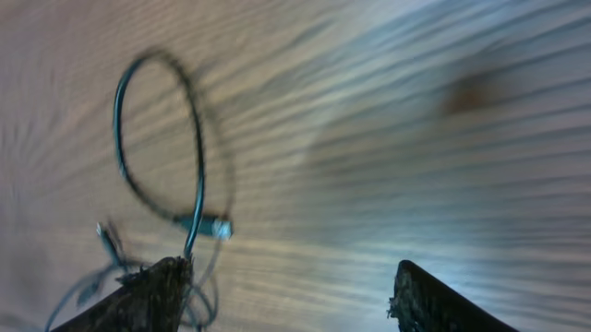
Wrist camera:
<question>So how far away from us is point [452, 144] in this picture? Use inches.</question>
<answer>5.3 inches.</answer>
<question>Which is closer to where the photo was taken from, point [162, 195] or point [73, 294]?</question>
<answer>Point [162, 195].</answer>
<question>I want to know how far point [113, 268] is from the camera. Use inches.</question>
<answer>12.0 inches.</answer>
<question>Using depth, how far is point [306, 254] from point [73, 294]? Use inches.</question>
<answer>13.5 inches.</answer>
